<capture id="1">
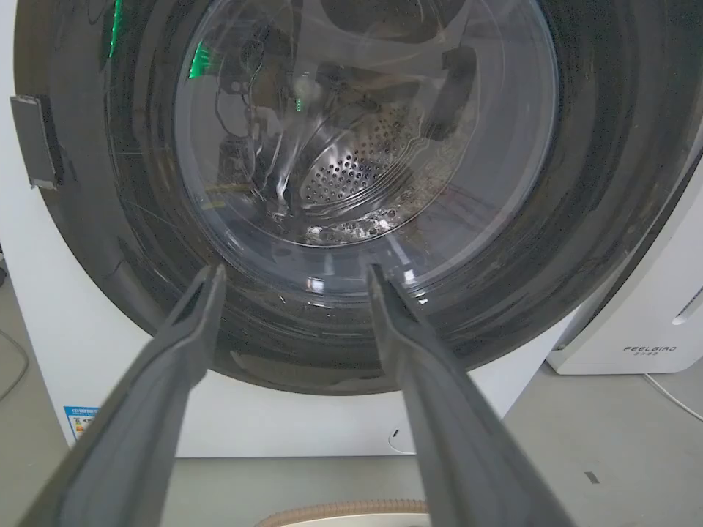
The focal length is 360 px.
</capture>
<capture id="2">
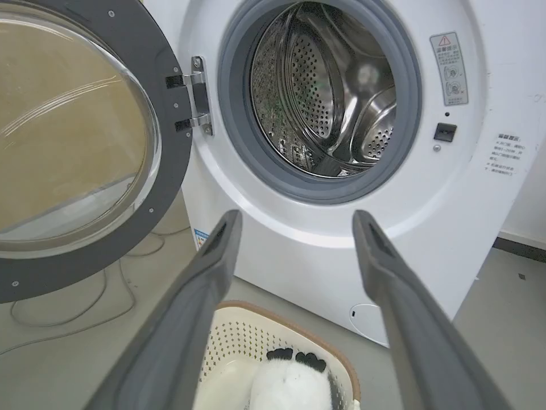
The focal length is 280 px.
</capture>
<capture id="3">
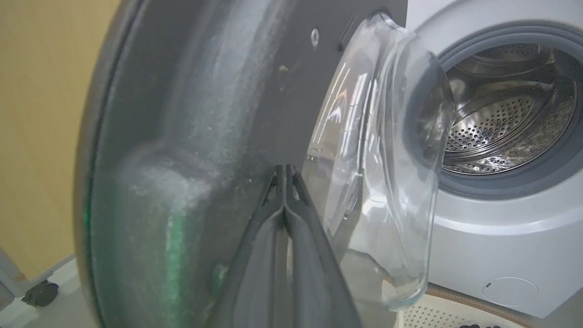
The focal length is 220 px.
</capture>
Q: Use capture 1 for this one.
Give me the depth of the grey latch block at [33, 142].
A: It's roughly 20 centimetres from the lens.
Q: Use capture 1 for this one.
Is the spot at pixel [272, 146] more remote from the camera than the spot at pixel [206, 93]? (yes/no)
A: Yes.
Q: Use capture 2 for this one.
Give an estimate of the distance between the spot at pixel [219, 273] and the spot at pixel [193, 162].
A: It's about 55 centimetres.
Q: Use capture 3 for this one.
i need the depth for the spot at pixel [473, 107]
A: Looks like 67 centimetres.
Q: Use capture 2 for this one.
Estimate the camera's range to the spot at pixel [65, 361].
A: 61 centimetres, roughly.
